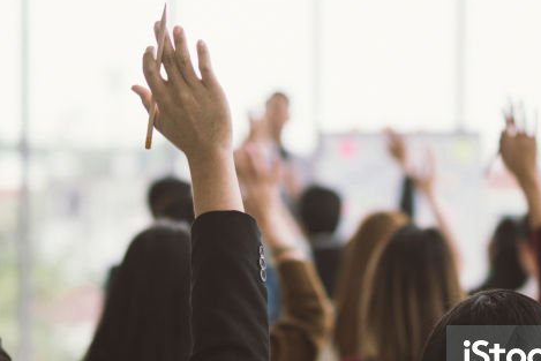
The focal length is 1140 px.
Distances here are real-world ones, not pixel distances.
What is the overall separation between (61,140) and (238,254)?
6630 mm

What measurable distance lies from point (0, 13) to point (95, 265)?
177cm

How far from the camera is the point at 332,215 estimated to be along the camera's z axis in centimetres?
577

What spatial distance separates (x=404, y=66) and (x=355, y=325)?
4.16 m

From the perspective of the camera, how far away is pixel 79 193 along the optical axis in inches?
303

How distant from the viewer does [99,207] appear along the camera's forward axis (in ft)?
25.3

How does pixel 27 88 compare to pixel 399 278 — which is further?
pixel 27 88

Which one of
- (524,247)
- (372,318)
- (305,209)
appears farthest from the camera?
(305,209)

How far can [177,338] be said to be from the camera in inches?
90.8

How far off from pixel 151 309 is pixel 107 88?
5.44 meters

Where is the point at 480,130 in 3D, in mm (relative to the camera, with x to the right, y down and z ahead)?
(1355, -321, 7304)

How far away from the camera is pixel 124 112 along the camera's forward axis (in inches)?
301

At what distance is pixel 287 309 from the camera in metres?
2.42

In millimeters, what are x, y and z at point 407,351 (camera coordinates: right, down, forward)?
(325, 405, 2668)

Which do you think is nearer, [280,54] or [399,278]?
[399,278]

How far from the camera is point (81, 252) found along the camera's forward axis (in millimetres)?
7712

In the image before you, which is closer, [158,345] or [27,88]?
[158,345]

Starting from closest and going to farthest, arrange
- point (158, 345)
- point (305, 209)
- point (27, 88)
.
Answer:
1. point (158, 345)
2. point (305, 209)
3. point (27, 88)

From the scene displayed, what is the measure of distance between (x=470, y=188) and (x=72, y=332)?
287 centimetres

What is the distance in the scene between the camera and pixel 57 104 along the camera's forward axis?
25.0 feet

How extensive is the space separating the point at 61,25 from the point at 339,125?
1941 millimetres

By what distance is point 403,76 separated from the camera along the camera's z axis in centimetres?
772

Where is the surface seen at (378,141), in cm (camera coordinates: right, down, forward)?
(68, -25, 714)
